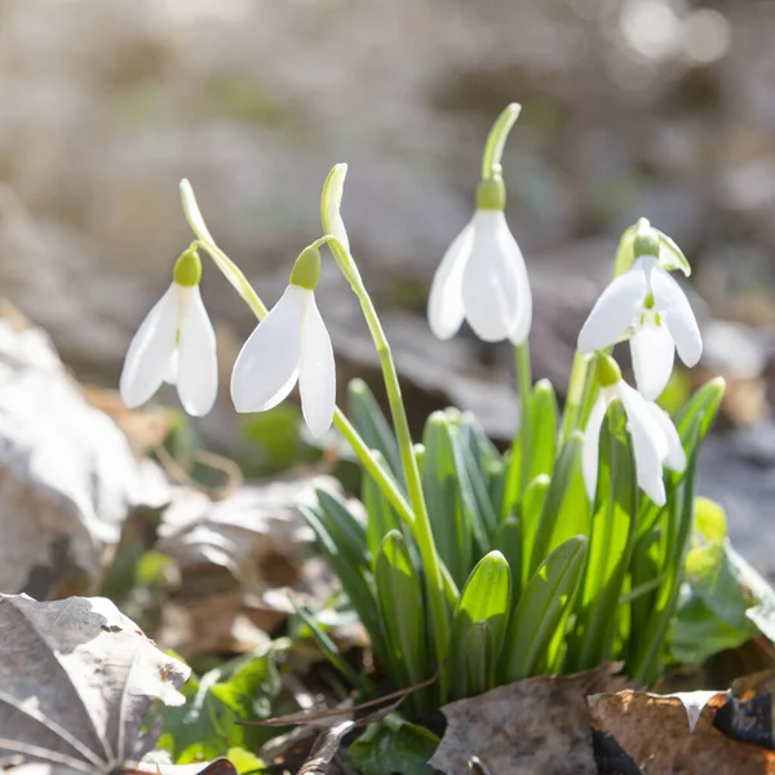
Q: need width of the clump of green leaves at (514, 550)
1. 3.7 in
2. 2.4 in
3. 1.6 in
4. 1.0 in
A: 2
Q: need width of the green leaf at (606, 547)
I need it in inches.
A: 0.3 in.
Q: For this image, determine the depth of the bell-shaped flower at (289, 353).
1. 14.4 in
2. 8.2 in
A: 2
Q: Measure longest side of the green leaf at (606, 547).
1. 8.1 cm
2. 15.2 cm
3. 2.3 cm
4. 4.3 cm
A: 4
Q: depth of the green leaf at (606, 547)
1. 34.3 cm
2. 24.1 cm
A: 2
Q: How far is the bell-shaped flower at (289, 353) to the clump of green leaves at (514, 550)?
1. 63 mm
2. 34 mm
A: 1
